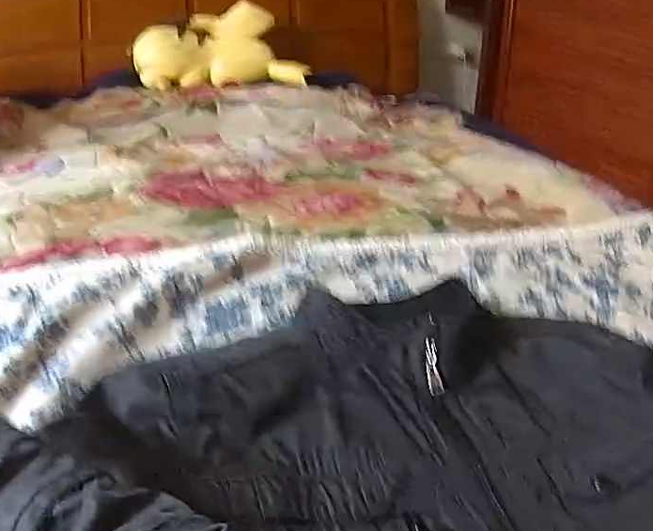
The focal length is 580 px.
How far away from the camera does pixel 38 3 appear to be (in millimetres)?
1440

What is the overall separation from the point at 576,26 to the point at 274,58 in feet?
2.662

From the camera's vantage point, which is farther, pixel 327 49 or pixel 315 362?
pixel 327 49

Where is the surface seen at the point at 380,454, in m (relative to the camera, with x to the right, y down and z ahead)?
(0.038, 0.123, 0.367)

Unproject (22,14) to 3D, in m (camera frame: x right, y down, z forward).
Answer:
(-0.843, -0.800, 1.429)

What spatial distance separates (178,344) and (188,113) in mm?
993

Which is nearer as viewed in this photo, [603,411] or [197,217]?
[603,411]

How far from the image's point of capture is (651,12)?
102.6 centimetres

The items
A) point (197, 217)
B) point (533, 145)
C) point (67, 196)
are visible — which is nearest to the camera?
point (197, 217)

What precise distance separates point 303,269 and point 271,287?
2.14 inches

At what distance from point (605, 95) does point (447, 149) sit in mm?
430

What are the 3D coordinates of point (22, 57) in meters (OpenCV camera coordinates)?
(-0.846, -0.662, 1.455)

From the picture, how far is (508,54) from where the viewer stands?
5.111ft

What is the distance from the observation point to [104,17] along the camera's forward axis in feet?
4.958

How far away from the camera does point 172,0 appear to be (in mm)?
1564

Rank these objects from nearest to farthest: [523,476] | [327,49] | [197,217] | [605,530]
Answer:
1. [605,530]
2. [523,476]
3. [197,217]
4. [327,49]

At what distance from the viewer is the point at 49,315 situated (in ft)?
1.633

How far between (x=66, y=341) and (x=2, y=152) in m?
0.857

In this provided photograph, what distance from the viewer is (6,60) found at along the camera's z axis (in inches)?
56.74

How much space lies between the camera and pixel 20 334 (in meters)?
0.468

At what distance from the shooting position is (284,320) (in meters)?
0.537

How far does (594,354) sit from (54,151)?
105.9 cm
